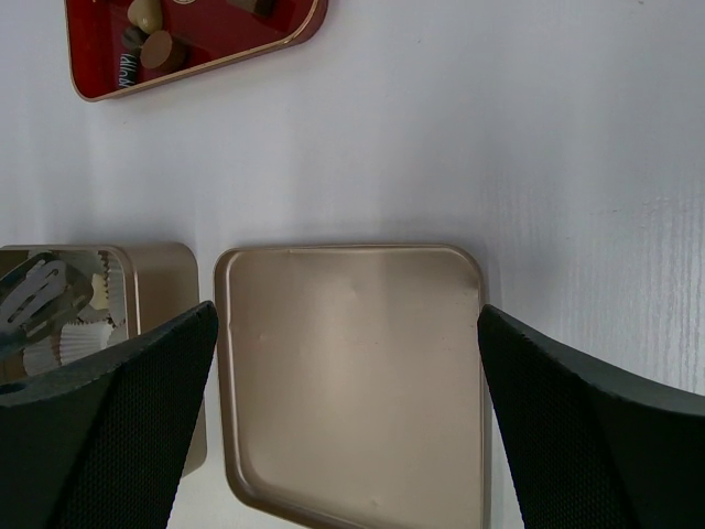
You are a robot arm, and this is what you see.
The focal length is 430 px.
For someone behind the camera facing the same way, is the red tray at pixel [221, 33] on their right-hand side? no
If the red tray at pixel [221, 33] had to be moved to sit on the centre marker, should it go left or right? right
